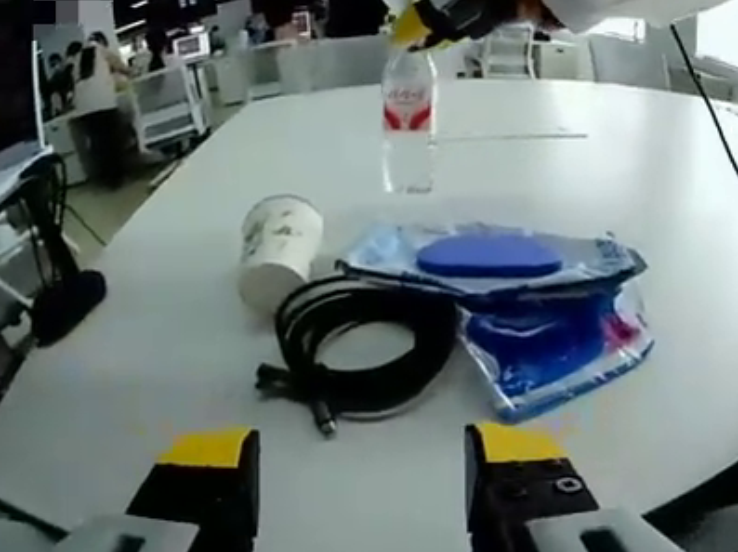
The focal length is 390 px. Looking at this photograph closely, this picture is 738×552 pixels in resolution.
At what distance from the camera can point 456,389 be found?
22.8cm

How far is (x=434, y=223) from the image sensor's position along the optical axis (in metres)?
0.385

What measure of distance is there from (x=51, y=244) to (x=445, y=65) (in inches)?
127.65

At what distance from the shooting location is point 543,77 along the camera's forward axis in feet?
9.434

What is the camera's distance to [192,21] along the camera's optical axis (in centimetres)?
261.1

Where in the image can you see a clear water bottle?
(408,119)

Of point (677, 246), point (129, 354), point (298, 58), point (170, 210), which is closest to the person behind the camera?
point (129, 354)

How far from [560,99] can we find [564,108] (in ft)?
0.355

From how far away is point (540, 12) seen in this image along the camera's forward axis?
0.814ft

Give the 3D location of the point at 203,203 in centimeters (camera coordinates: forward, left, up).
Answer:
(49.0, 22.3, 9.6)

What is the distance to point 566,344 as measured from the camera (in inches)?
9.06

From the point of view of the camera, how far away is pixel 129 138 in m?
2.692

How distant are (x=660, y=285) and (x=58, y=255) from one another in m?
0.775

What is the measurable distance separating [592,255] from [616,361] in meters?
0.081

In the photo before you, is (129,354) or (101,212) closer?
(129,354)

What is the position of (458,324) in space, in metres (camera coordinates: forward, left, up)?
(0.229, -0.053, -0.029)

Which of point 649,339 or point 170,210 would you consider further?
point 170,210

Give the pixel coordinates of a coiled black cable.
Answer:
[359,344]

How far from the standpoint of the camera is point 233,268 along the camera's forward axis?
357 mm
